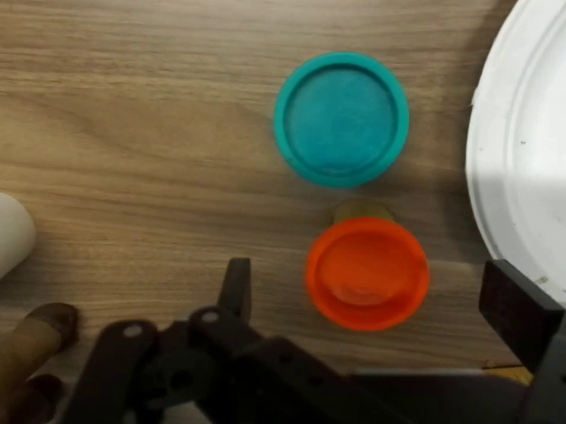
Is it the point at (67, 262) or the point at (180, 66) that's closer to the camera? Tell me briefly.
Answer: The point at (180, 66).
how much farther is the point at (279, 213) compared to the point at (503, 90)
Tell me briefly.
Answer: Around 5.3 cm, I think.
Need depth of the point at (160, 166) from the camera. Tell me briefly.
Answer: Around 23.5 cm.
